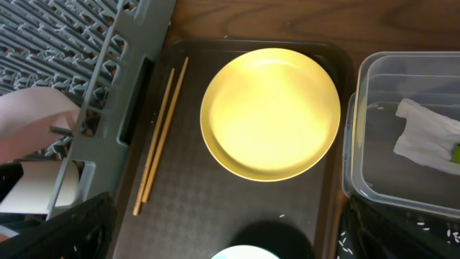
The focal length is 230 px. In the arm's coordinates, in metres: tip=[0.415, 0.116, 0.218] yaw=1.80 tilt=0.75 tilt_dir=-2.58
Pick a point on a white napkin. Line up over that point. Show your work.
White napkin: pixel (428, 139)
Going straight down, the gripper lands at: (279, 201)
Offset right in the picture ≈ 0.165 m
Offset up in the picture ≈ 0.066 m
Picture right, in the arm's axes = (cos(yaw), sin(yaw)) = (cos(1.80), sin(1.80)) = (-0.227, 0.974)
Picture up, in the arm's axes = (-sin(yaw), cos(yaw)) = (-0.974, -0.227)
Move = offset right × picture right + offset up × picture up = 0.165 × (-0.227, 0.974) + 0.066 × (-0.974, -0.227) = (-0.102, 0.146) m
Target = tip + move = (0.415, 0.116) + (-0.102, 0.146) = (0.313, 0.262) m
Length of the move = √((-0.102)² + 0.146²) = 0.178 m
Lined up before the move (within 0.02 m)? 0.178 ≥ 0.02, so no
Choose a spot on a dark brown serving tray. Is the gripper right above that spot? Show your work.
Dark brown serving tray: pixel (205, 205)
Going straight down, the gripper lands at: (279, 201)
Offset right in the picture ≈ -0.101 m
Offset up in the picture ≈ -0.006 m
Picture right, in the arm's axes = (cos(yaw), sin(yaw)) = (cos(1.80), sin(1.80)) = (-0.227, 0.974)
Picture up, in the arm's axes = (-sin(yaw), cos(yaw)) = (-0.974, -0.227)
Move = offset right × picture right + offset up × picture up = -0.101 × (-0.227, 0.974) + (-0.006) × (-0.974, -0.227) = (0.029, -0.097) m
Target = tip + move = (0.415, 0.116) + (0.029, -0.097) = (0.444, 0.019) m
Length of the move = √(0.029² + (-0.097)²) = 0.101 m
Lined up (within 0.02 m)? 0.101 ≥ 0.02, so no
